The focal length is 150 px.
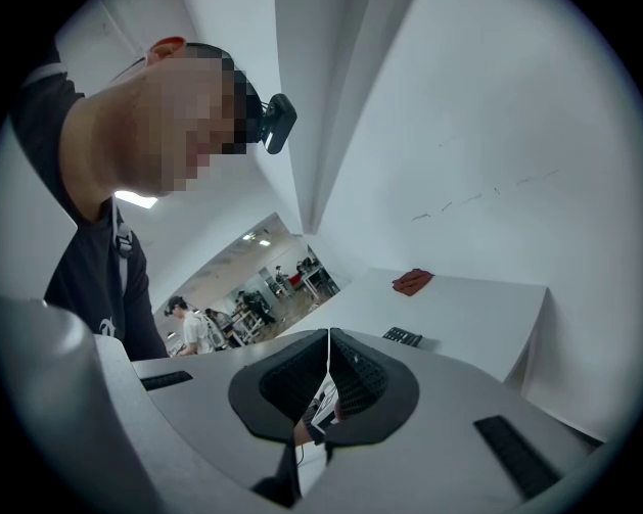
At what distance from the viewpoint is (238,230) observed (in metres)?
2.34

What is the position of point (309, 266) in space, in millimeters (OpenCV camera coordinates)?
(-311, 233, 3888)

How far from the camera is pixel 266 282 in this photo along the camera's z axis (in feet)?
15.20

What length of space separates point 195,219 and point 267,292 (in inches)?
117.86

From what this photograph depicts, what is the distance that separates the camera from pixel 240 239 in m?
2.44

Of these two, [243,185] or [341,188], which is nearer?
[341,188]

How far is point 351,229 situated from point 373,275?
0.31 m

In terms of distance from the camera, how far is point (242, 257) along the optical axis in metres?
4.53

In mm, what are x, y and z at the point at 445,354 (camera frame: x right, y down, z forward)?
(246, 196, 229)

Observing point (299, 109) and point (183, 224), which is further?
point (183, 224)

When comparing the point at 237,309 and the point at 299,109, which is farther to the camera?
the point at 237,309

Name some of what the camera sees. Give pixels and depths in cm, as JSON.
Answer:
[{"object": "calculator", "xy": [404, 336], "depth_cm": 31.2}]

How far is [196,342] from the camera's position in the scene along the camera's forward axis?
3.529 feet

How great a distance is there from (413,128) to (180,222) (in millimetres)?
3458

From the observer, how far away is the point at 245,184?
7.851 feet

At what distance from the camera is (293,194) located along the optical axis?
0.99 metres

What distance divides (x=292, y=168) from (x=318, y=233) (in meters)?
1.47

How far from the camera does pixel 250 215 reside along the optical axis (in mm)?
2375
